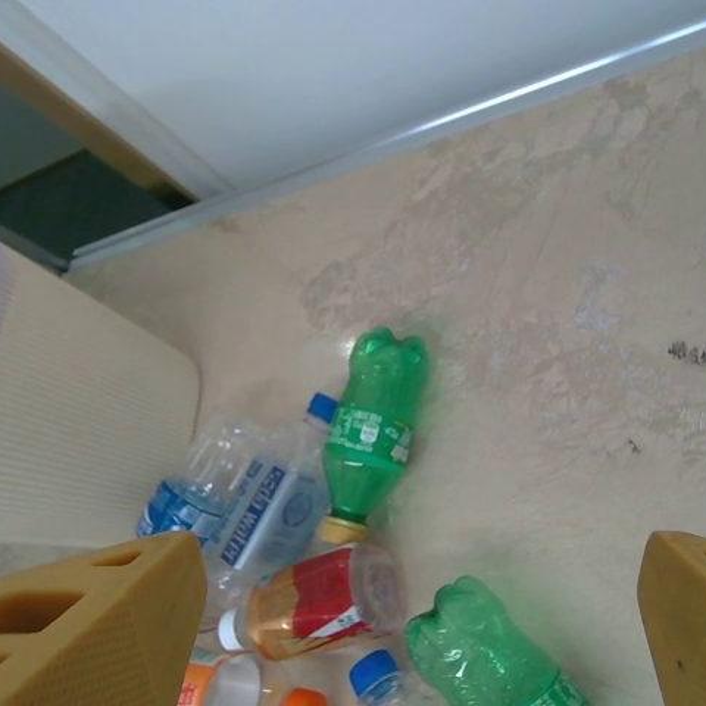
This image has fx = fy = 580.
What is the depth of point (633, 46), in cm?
51.2
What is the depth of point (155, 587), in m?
0.08
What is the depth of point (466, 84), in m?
0.63
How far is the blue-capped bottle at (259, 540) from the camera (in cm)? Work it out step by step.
True span ≈ 18.5 cm
Edge pixels: (214, 624), (335, 402)
Span in the image = √((335 − 214)² + (624 − 402)²) = 253 px
Depth = focal length × true span / span in the image = 580 × 18.5 / 253 = 42.4 cm
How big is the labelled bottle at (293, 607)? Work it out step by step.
True span ≈ 13.8 cm
Edge pixels: (218, 627), (399, 581)
Span in the image = √((399 − 218)² + (627 − 581)²) = 187 px
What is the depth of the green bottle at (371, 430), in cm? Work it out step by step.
True span ≈ 15.1 cm
Edge pixels: (344, 541), (395, 337)
Span in the image = √((395 − 344)² + (541 − 337)²) = 210 px
Depth = focal length × true span / span in the image = 580 × 15.1 / 210 = 41.7 cm
